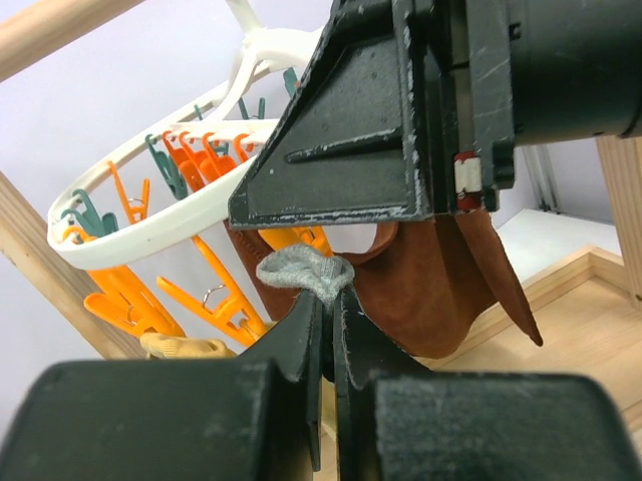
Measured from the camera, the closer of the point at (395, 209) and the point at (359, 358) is the point at (359, 358).
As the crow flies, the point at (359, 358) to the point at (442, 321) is 13 in.
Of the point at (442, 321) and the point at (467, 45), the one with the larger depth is the point at (442, 321).
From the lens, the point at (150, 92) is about 21 in away.
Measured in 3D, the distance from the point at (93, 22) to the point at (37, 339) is 17 in.
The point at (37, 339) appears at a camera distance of 21 in.
